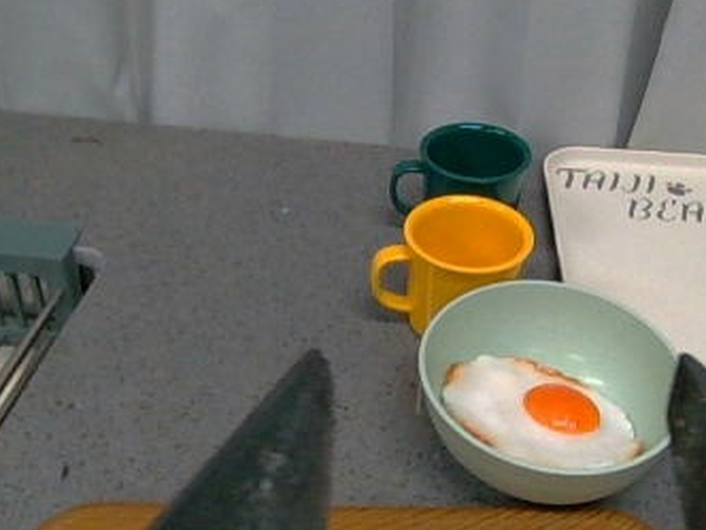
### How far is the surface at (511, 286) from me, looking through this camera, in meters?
0.468 meters

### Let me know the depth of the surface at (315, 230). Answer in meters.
0.616 meters

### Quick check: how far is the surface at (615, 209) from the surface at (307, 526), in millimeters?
592 millimeters

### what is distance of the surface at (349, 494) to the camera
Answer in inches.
16.8 inches

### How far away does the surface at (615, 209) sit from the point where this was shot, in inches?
25.1 inches

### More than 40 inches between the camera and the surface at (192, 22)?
No

